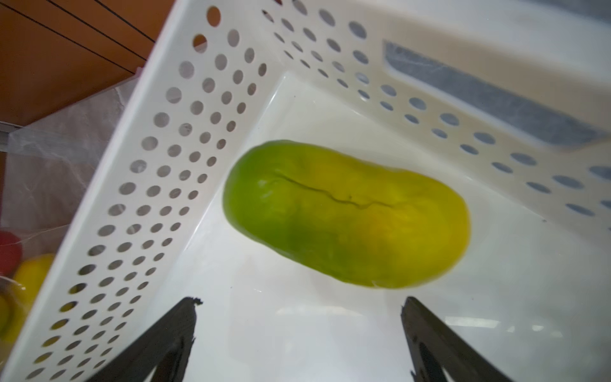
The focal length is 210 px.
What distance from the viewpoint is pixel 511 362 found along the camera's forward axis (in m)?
0.108

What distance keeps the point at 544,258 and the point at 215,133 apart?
0.196 metres

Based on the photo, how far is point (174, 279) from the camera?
0.199 meters

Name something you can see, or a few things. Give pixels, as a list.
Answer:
- green mango (347, 215)

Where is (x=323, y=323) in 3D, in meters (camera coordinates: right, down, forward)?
(0.016, 0.087, 0.145)

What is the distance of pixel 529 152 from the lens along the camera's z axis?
0.083 meters

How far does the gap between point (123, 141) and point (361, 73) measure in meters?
0.127

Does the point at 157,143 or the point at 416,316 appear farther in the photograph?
the point at 157,143

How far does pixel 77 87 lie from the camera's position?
0.307m

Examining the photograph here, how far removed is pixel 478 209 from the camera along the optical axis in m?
0.118

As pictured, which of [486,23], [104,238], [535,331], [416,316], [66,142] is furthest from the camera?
[66,142]

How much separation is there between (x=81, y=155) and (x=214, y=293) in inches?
10.60

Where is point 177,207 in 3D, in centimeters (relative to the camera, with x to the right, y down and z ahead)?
(-9.1, 1.4, 16.0)

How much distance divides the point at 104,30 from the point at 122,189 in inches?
8.63

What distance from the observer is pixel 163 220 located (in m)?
0.158

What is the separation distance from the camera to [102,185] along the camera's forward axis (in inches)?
4.60

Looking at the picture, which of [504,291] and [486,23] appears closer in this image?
[486,23]

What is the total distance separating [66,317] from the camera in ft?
0.474
